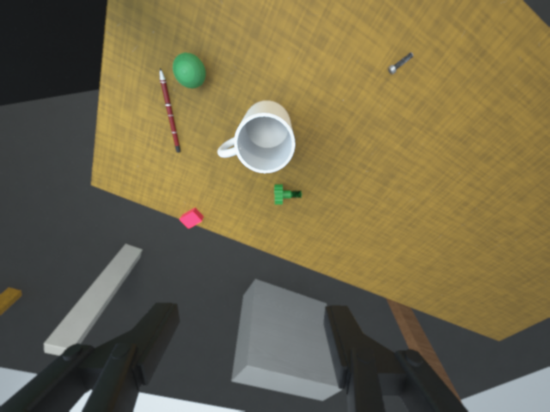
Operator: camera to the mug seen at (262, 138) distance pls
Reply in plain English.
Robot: It's about 14.9 inches away.
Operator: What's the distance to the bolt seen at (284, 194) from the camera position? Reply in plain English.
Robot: Depth: 16.2 inches.
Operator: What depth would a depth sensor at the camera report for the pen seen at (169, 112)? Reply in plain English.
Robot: About 13.9 inches.
